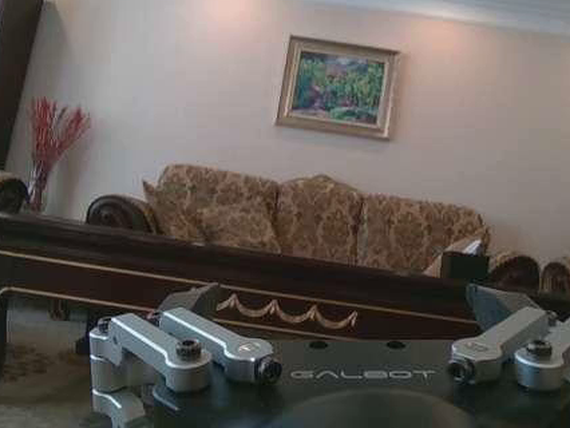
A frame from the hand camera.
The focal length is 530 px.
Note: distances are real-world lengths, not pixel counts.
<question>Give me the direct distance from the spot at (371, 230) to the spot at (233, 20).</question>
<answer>My estimate is 179 cm.</answer>
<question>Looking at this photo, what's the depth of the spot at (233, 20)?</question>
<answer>Somewhere near 366 cm.</answer>
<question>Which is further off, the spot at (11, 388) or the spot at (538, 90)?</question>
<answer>The spot at (538, 90).</answer>
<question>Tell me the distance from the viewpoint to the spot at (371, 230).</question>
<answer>Approximately 317 cm.</answer>
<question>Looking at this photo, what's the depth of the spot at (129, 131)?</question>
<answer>Approximately 363 cm.</answer>
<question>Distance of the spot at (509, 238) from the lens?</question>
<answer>The spot at (509, 238) sits about 341 cm away.</answer>
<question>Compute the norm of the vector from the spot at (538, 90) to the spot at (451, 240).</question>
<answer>Roughly 134 cm in a straight line.</answer>
